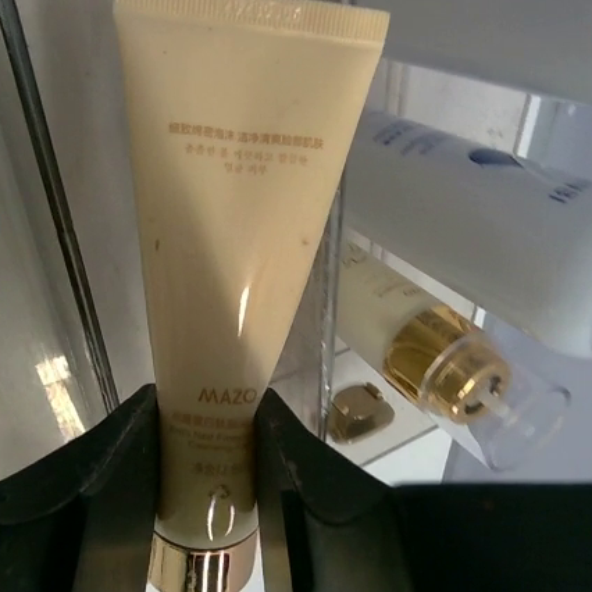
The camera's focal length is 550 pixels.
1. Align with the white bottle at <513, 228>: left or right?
right
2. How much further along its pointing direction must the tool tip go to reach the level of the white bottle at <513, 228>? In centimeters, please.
3.0 cm
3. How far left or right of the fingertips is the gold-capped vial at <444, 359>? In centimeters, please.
right: 7.8 cm
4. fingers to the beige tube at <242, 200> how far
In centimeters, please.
6.9 cm
